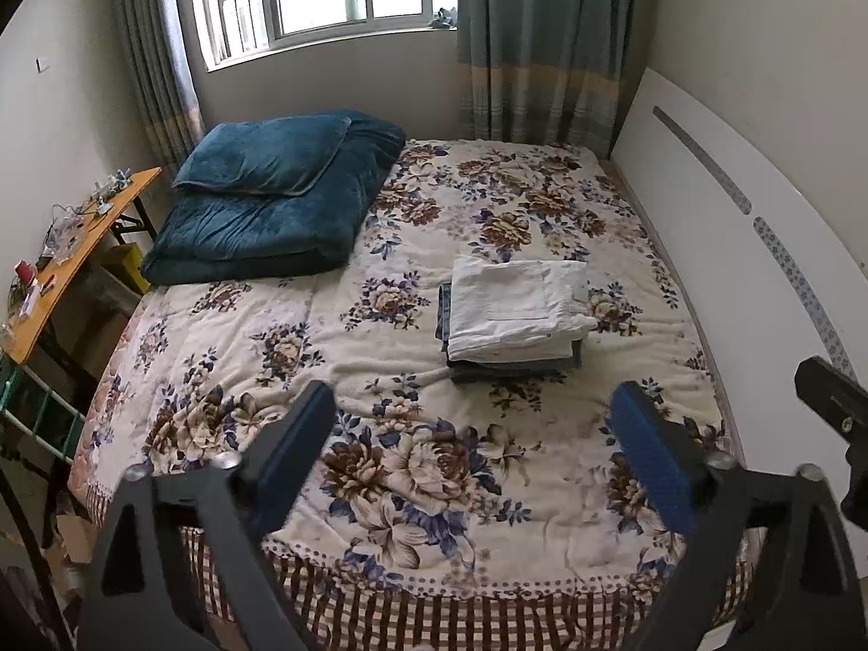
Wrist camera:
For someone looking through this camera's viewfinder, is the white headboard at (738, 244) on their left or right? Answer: right
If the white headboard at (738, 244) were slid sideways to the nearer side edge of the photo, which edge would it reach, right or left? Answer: right
